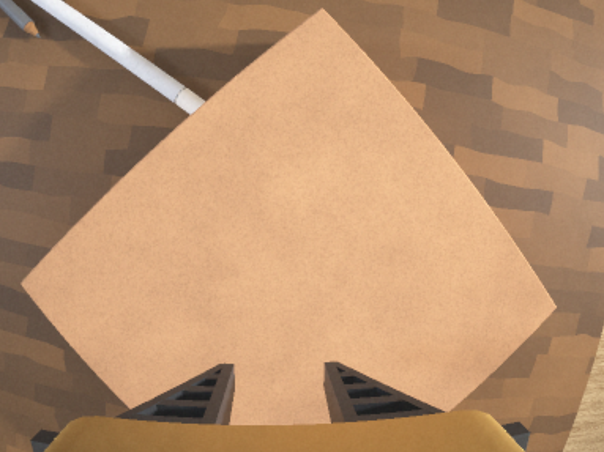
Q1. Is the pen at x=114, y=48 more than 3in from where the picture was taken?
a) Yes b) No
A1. a

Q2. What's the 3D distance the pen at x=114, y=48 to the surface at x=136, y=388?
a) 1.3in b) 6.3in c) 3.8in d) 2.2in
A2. b

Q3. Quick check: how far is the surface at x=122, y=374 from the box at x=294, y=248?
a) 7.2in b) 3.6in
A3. b

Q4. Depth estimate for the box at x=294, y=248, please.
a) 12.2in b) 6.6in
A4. b

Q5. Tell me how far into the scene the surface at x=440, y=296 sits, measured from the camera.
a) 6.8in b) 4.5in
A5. a

